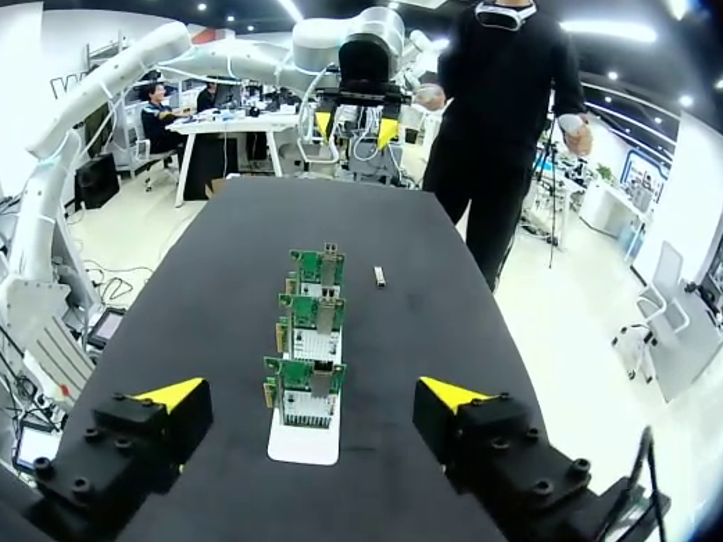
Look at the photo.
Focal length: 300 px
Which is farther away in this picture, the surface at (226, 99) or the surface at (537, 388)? The surface at (226, 99) sits farther back.
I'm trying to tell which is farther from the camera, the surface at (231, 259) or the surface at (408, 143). The surface at (408, 143) is more distant.
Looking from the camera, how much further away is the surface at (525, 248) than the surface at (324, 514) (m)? Roughly 2.3 m farther from the camera.
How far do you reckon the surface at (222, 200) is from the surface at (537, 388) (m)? 1.7 m
